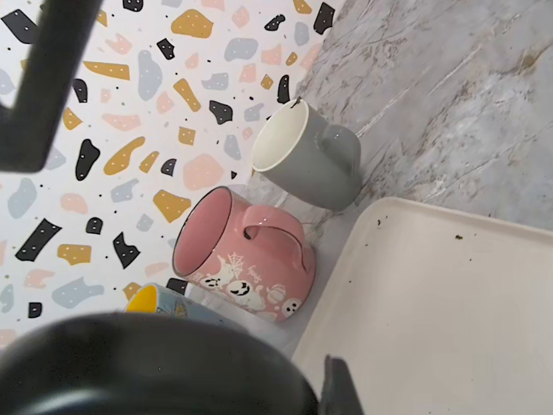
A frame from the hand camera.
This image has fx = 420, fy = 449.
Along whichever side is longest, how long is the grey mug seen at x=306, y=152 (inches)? I'd guess 4.6 inches.
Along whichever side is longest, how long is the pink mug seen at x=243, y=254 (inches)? I'd guess 5.5 inches.
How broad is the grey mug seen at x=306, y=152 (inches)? That'd be about 3.1 inches.
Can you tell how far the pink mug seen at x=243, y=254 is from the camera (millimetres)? 372 millimetres from the camera.
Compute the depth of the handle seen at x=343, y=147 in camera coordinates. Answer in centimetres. 41.2 centimetres from the camera.
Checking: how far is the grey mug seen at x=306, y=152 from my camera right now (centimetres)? I'd estimate 39.0 centimetres.
